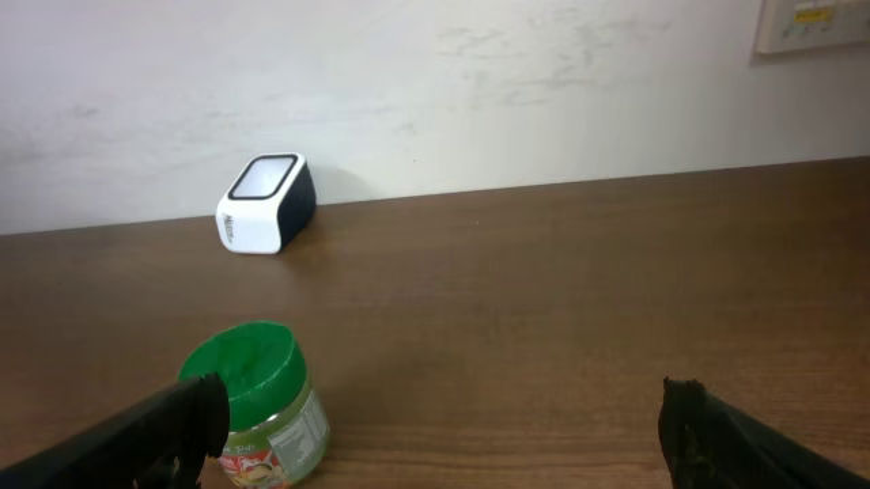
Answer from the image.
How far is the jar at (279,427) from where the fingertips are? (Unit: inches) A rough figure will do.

7 inches

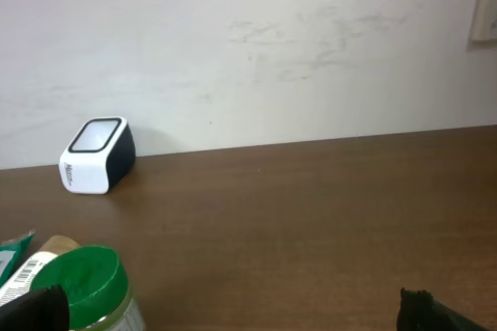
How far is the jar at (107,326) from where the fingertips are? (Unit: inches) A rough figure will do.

7 inches

